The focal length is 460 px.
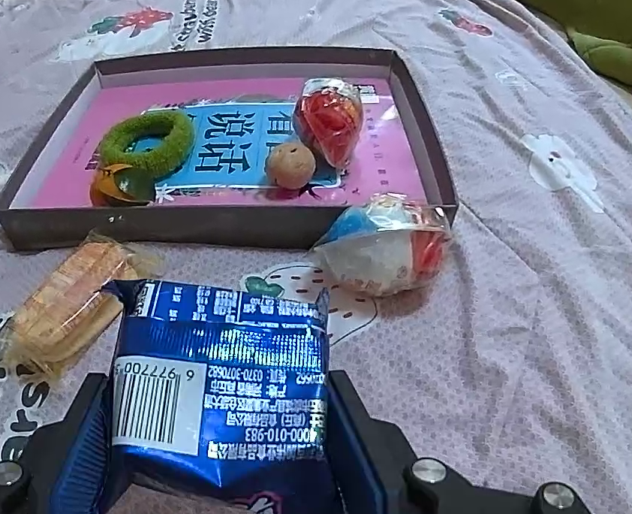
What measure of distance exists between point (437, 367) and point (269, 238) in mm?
120

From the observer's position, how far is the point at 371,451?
0.09m

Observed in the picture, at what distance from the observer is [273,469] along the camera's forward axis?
91 mm

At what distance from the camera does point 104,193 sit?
0.26 m

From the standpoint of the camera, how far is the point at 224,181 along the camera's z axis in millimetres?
311

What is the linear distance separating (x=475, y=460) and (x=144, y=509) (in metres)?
0.14

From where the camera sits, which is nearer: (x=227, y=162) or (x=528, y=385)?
(x=528, y=385)

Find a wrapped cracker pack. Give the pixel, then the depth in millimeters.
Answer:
[70, 306], 204 millimeters

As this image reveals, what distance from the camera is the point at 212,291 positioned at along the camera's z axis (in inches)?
4.39

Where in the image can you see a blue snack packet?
[224,385]

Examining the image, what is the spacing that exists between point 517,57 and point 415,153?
27.9 cm

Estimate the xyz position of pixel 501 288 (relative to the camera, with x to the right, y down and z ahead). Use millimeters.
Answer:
(109, 17, 254)

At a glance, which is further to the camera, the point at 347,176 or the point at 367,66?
the point at 367,66

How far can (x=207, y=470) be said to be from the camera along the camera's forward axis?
0.09 m

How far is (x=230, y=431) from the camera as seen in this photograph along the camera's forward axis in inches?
3.65

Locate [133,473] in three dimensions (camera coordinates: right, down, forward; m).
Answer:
(-0.038, 0.048, 0.087)

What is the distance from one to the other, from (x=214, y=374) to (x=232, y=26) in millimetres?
516

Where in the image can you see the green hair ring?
[148, 140]

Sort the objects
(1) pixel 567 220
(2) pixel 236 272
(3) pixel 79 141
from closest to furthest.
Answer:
(2) pixel 236 272 → (1) pixel 567 220 → (3) pixel 79 141

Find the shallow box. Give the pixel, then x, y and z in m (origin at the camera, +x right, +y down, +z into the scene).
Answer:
[430, 144], at (0.084, -0.079, 0.317)

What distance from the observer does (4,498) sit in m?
0.06
